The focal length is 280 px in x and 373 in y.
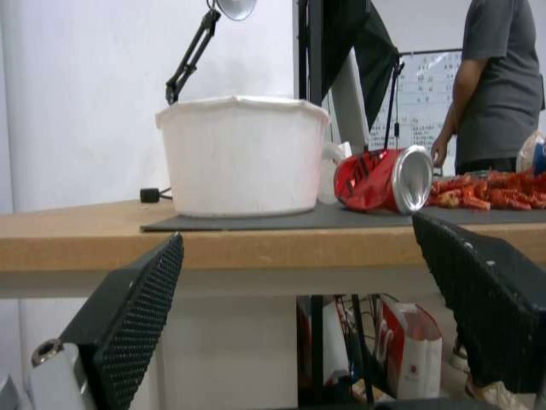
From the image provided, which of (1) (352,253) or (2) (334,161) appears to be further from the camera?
(2) (334,161)

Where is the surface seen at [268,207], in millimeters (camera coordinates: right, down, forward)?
(-4, -3, 284)

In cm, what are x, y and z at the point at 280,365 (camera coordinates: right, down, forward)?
(2.7, 37.2, 90.2)

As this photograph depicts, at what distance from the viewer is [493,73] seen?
1.101 m

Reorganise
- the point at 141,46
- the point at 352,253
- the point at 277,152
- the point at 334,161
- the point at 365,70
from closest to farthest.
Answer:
the point at 352,253 → the point at 277,152 → the point at 334,161 → the point at 141,46 → the point at 365,70

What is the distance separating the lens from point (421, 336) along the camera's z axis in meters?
1.118

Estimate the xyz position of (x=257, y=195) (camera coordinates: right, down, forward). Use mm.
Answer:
(-15, -12, 279)

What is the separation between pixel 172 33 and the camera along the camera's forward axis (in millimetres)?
854

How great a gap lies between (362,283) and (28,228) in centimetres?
31.8

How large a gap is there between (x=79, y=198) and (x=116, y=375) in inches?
39.26

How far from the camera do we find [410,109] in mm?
2581

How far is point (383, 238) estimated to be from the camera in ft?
0.692

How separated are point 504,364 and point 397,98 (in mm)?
2854

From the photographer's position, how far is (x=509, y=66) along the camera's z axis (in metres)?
1.083

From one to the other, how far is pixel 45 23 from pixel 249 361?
1.025 m

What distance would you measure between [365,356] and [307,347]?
238mm

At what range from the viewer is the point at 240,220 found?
27.3 cm

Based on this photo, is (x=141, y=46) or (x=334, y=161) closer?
(x=334, y=161)

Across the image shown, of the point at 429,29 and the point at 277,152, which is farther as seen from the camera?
the point at 429,29

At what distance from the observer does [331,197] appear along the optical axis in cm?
43.7

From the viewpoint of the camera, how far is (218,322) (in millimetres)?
892

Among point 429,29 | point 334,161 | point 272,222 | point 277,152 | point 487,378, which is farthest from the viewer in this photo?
point 429,29
